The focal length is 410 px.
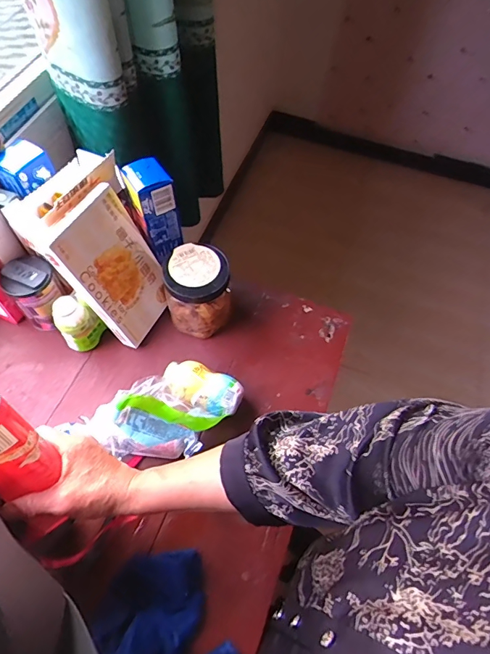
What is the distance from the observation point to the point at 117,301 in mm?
554

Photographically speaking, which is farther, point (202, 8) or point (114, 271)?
point (202, 8)

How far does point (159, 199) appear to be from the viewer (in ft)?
1.776

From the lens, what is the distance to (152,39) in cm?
60.5

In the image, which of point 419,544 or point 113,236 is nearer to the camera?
point 419,544

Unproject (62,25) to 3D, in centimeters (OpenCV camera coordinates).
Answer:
(-23.6, -39.1, 53.4)

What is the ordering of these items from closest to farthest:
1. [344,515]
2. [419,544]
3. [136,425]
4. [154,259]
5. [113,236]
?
[419,544]
[344,515]
[136,425]
[113,236]
[154,259]

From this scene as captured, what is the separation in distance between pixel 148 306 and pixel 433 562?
0.476m

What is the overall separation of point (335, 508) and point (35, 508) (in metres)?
0.265

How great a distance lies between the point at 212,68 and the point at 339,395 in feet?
3.918

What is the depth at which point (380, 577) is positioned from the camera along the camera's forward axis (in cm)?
26.3

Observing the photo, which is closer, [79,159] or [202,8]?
[79,159]

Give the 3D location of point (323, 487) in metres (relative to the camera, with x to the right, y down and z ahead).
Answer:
(0.068, 0.139, 0.357)

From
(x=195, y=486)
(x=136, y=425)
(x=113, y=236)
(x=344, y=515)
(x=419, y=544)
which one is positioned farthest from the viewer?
(x=113, y=236)

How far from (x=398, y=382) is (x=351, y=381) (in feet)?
0.782

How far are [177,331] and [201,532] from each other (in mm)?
280

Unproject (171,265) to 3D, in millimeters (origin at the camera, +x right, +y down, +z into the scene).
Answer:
(-98, -82, 552)

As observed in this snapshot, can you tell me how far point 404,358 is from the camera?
1.904 metres

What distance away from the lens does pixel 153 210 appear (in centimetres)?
53.7

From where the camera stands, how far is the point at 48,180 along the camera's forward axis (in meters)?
0.579

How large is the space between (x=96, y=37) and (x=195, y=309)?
374mm

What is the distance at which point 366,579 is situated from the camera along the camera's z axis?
0.270 metres

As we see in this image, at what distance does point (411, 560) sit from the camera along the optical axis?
25.6 centimetres
